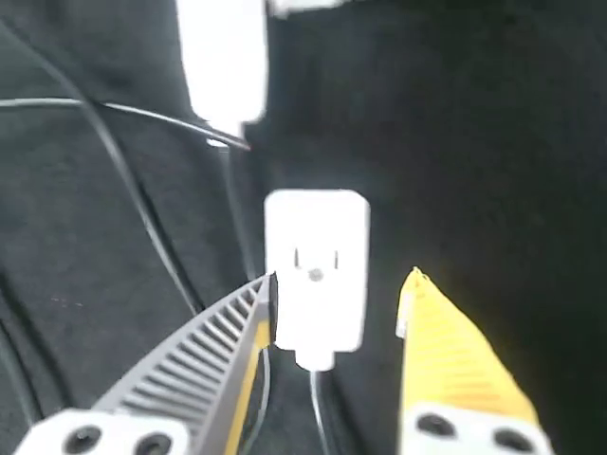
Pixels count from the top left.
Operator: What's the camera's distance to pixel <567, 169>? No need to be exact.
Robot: The camera is 14 cm from pixel <567, 169>.
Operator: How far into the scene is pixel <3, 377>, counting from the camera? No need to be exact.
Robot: Somewhere near 17 cm.
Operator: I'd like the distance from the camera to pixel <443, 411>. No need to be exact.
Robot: Maybe 8 cm.
